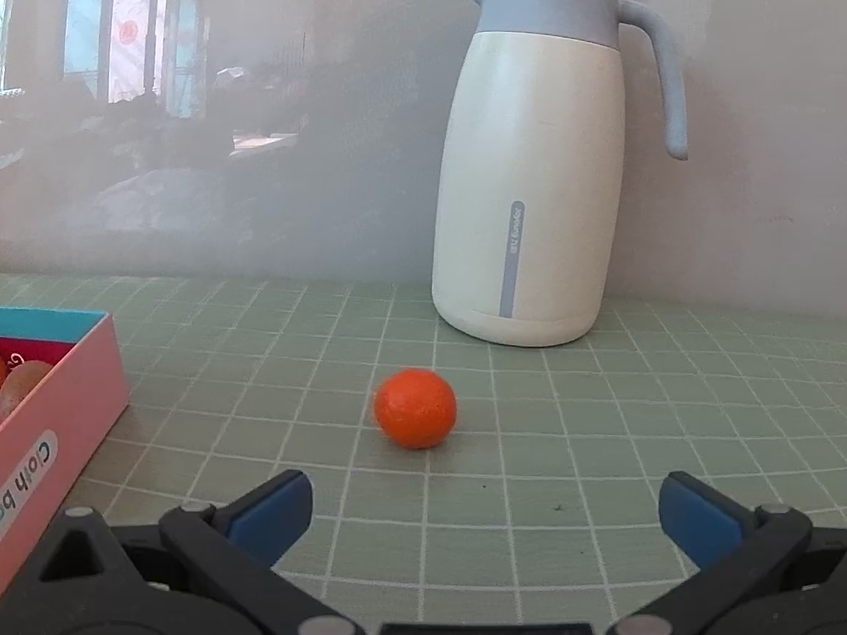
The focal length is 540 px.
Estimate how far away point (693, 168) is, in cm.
43.3
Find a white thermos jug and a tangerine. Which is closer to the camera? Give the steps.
White thermos jug: pixel (533, 150), depth ≈ 31.3 cm
Tangerine: pixel (413, 401), depth ≈ 24.6 cm
Compare the depths: 24.6 < 31.3
Answer: tangerine
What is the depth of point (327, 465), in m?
0.245
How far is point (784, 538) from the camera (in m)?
0.074
